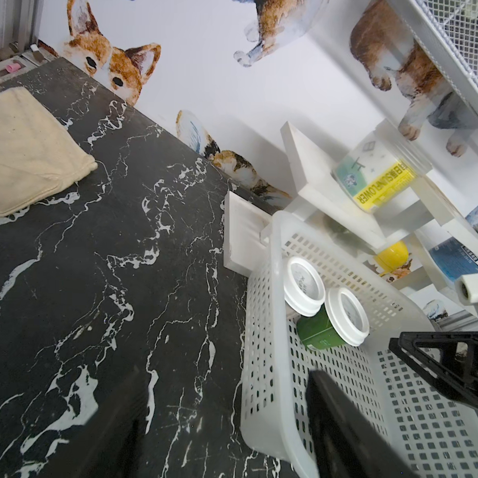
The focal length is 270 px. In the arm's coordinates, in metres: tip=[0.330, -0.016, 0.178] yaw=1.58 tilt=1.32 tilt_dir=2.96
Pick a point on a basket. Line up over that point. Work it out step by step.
Basket: at (433, 430)
Where the gripper would land: (93, 454)
Error right in the image ≈ 0.421 m
Error up in the image ≈ 0.047 m
Image right, in the arm's axes = (cos(yaw), sin(yaw)) = (cos(1.58), sin(1.58)) = (-0.009, 1.000)
Image up, in the arm's axes = (-sin(yaw), cos(yaw)) = (-1.000, -0.009)
Move = error right × image right + error up × image up = 0.421 × (-0.009, 1.000) + 0.047 × (-1.000, -0.009) = (-0.051, 0.421) m
Target = tip + move = (0.330, -0.016) + (-0.051, 0.421) = (0.279, 0.405) m
Distance to move = √((-0.051)² + 0.421²) = 0.424 m
Lined up before the move (within 0.02 m)? 0.424 ≥ 0.02, so no
